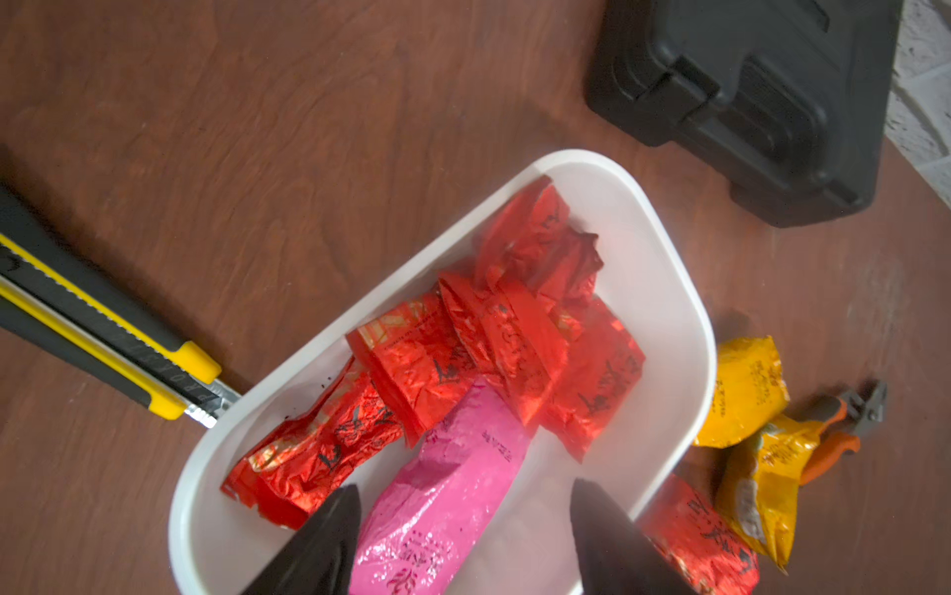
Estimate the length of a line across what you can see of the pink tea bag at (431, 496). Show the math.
True size ≈ 5.4 cm
Edges: (397, 474), (483, 529)
Apparent size = √((483 − 397)² + (529 − 474)²) = 102 px
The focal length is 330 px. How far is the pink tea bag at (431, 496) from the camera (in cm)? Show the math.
Distance from the camera = focal length × true size ÷ apparent size = 330 × 5.4 ÷ 102 = 17.5 cm
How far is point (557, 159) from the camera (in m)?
0.160
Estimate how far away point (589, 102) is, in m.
0.241
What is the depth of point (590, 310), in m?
0.207
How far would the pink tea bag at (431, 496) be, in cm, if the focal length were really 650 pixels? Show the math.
Distance from the camera = focal length × true size ÷ apparent size = 650 × 5.4 ÷ 102 = 34.4 cm
